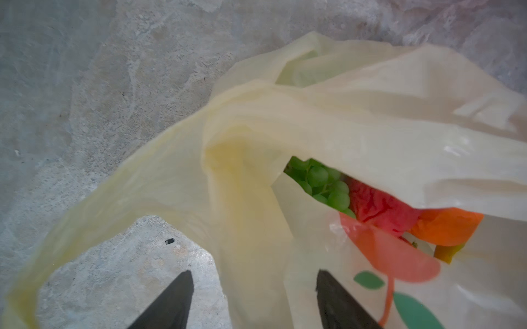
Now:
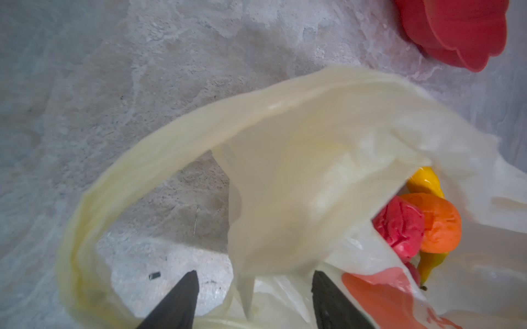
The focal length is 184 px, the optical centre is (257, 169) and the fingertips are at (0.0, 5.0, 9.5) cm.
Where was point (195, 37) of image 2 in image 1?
[179, 19]
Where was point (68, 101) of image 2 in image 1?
[84, 104]
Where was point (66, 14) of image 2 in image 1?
[69, 26]
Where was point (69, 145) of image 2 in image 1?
[91, 141]
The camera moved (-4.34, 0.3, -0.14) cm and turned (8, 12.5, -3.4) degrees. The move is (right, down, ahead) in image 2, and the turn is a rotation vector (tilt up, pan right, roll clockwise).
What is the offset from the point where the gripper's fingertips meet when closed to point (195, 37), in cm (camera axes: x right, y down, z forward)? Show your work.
In image 1: (179, 19)
Lens distortion: small
With the camera's turn undone = (179, 19) rotated by (-8, -12.5, 3.4) degrees = (146, 38)
Shift in x = 146 − 195 = -49 px
Pixels from centre = 146 − 257 = -111 px
Depth = (focal length × move right − pixels from centre × move ahead) ÷ shift = (184 × (-4.34) − (-111) × (-0.14)) ÷ (-49) = (-798.56 − 15.54) ÷ (-49) = -814.1 ÷ (-49) = 16.6 cm
Right of the camera ≈ -5.6 cm
Down from the camera ≈ -11.2 cm
Offset = (right, down, depth) − fingertips = (-5.6, -11.2, 16.6) − (0.0, 5.0, 9.5) = (-5.6, -16.2, 7.1) cm
Is that point where the fingertips would close? no
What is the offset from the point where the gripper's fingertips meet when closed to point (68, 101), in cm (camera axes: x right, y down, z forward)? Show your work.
In image 1: (84, 104)
Lens distortion: small
With the camera's turn undone = (84, 104) rotated by (-8, -12.5, 3.4) degrees = (5, 104)
Shift in x = 5 − 68 = -63 px
Pixels from centre = 5 − 257 = -252 px
Depth = (focal length × move right − pixels from centre × move ahead) ÷ shift = (184 × (-4.34) − (-252) × (-0.14)) ÷ (-63) = (-798.56 − 35.28) ÷ (-63) = -833.84 ÷ (-63) = 13.2 cm
Right of the camera ≈ -13.6 cm
Down from the camera ≈ -4.6 cm
Offset = (right, down, depth) − fingertips = (-13.6, -4.6, 13.2) − (0.0, 5.0, 9.5) = (-13.6, -9.6, 3.7) cm
Is that point where the fingertips would close? no
